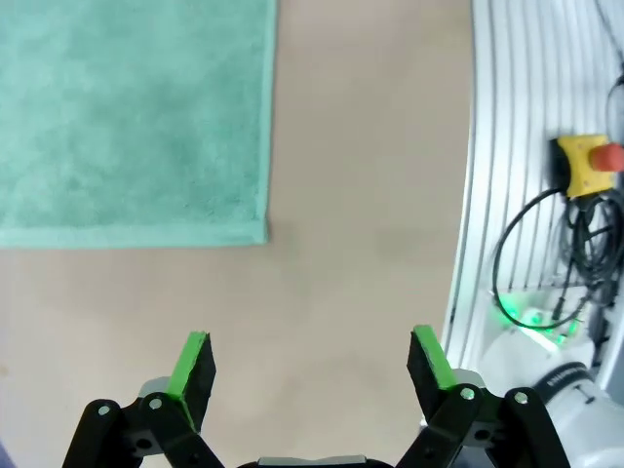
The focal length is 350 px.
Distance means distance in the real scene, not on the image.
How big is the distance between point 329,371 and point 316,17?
296mm

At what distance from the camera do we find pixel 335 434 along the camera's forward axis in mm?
326

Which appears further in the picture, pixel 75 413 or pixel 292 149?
pixel 75 413

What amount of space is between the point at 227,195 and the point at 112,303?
0.146 m

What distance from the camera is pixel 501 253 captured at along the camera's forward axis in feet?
1.431

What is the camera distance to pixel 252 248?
0.273 m

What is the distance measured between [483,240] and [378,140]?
0.852 ft

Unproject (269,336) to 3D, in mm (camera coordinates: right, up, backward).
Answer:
(-36, -82, -293)

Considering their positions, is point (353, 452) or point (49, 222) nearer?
point (49, 222)

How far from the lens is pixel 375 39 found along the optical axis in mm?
236

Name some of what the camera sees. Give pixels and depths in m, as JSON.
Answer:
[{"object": "red button", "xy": [609, 158], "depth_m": 0.313}]

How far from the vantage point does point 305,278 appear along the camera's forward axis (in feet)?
0.923

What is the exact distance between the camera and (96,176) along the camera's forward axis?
0.249m

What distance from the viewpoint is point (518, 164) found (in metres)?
0.409

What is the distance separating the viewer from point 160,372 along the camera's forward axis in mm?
297

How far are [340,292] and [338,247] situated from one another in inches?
1.50

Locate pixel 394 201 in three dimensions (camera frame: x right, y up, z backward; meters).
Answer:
(0.064, 0.031, -0.269)

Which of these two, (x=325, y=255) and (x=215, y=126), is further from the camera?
(x=325, y=255)
